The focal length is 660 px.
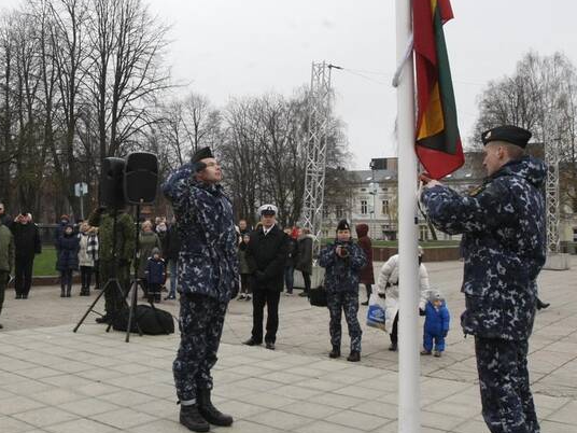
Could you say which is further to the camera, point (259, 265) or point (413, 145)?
point (259, 265)

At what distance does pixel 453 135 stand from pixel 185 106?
181ft

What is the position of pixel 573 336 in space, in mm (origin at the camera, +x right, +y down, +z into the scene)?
(4436, 1871, 11542)

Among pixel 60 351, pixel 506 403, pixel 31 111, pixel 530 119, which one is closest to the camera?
pixel 506 403

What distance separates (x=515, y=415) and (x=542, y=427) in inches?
88.8

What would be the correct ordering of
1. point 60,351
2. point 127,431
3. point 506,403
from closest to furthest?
1. point 506,403
2. point 127,431
3. point 60,351

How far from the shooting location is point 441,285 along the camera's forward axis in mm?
21028

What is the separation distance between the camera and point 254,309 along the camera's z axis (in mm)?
9319

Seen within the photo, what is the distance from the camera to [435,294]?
9.33 m

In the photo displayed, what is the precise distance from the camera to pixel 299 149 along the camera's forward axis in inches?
2220

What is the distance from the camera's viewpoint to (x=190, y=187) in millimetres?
5211

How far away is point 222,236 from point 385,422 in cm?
201

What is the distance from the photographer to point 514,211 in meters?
3.73

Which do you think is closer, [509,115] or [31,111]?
[31,111]

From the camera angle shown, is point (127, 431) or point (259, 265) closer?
point (127, 431)

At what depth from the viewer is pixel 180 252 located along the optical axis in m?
5.24

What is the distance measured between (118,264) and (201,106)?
4606 centimetres

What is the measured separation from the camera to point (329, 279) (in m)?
8.87

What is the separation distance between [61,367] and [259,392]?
2304 mm

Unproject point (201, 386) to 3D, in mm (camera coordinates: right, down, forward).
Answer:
(-704, 1348, 5345)

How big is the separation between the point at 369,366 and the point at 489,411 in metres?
4.31

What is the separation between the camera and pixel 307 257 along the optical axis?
53.0 feet

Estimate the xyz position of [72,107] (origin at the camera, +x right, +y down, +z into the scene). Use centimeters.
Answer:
(-1153, -583, 3395)
